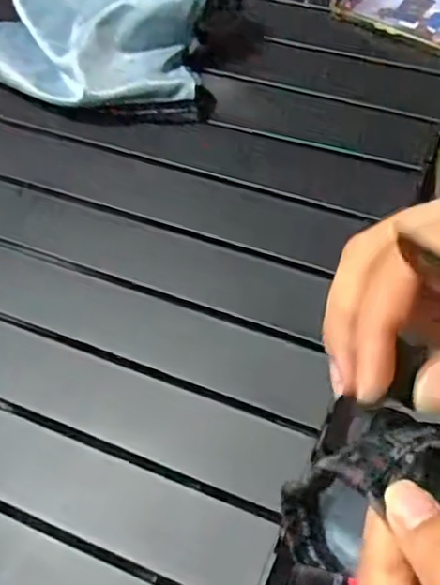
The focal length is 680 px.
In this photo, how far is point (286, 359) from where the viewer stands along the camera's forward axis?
474 mm

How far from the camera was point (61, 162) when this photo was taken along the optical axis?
0.612 metres

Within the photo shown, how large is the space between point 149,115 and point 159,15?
8.8cm

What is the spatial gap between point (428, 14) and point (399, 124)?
0.129 m

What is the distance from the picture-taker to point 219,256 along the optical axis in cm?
53.1

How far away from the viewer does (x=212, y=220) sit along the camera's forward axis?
1.798ft

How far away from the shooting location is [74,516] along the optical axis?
0.444 metres

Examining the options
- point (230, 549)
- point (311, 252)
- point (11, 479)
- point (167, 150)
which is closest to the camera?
point (230, 549)

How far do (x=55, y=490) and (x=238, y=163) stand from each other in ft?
0.942

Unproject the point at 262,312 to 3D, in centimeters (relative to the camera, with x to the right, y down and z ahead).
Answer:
(3.1, 1.4, 49.8)

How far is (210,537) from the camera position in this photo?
428mm

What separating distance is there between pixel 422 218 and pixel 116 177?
41.7cm

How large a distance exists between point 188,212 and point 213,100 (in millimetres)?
129

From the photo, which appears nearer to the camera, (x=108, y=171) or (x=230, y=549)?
(x=230, y=549)

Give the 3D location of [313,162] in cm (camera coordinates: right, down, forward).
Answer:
(7.9, -10.9, 56.2)

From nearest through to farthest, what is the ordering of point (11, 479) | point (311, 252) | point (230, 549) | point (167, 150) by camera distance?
point (230, 549), point (11, 479), point (311, 252), point (167, 150)

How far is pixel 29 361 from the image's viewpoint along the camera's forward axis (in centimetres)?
51.1

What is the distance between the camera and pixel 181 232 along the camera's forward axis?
0.549 meters

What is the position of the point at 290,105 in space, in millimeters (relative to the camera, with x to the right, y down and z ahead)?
(64, -170, 608)

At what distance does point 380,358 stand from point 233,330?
297 millimetres

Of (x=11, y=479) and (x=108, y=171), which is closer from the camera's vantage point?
(x=11, y=479)

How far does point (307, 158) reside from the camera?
563 millimetres

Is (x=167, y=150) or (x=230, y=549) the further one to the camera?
(x=167, y=150)
